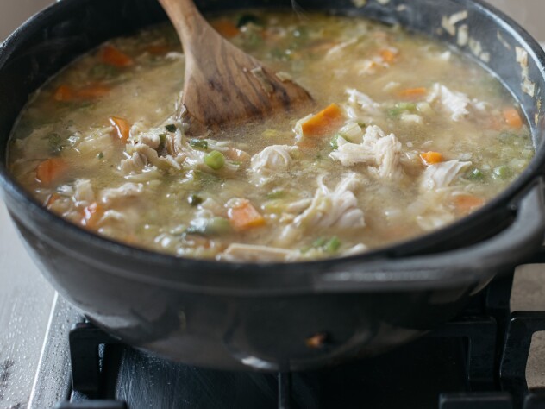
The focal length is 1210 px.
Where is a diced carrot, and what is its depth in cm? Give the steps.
Position in the image: (80, 92)
Edges: (53, 95), (109, 89)
Span in the image = sqrt((109 - 53)**2 + (95 - 89)**2) = 56 px
True span ~ 3.3 cm
Distance from the camera = focal length * true span / span in the image = 1210 * 3.3 / 56 = 71.3 cm
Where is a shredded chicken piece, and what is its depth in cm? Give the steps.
Position in the image: (328, 210)
Edges: (275, 242), (359, 181)
Span in the image = sqrt((359 - 275)**2 + (242 - 181)**2) = 104 px
True span ~ 5.0 cm
Distance from the camera = focal length * true span / span in the image = 1210 * 5.0 / 104 = 58.2 cm
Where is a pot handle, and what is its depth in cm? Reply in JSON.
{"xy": [450, 261], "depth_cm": 49.7}
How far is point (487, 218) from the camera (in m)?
0.538
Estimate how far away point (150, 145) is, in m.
0.637
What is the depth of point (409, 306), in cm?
54.3
